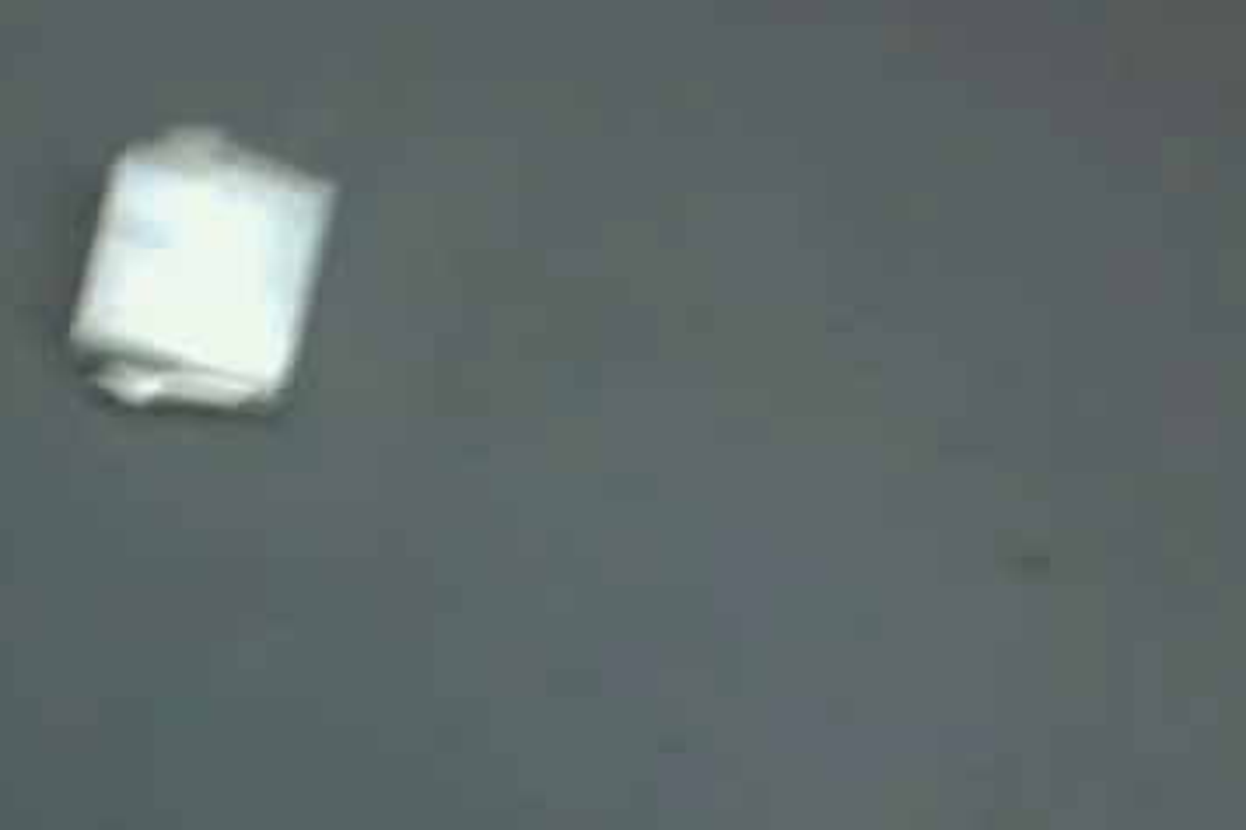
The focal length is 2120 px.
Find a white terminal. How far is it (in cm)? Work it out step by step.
Location: (204, 281)
Opposite edges: (87, 246), (308, 301)
Apparent span = sqrt((308 - 87)**2 + (301 - 246)**2) = 228 px
True span ~ 2.6 cm
Distance = focal length * true span / apparent span = 2120 * 2.6 / 228 = 24.2 cm
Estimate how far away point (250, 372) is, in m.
0.24
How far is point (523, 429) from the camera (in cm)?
25.1
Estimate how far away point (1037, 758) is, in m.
0.25
